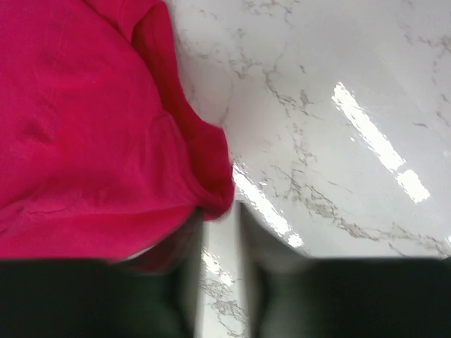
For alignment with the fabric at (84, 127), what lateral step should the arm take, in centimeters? Left 13.3 cm
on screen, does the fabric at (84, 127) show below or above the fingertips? Above
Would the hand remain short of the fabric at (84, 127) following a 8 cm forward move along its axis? Yes
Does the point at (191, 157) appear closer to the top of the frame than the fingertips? Yes
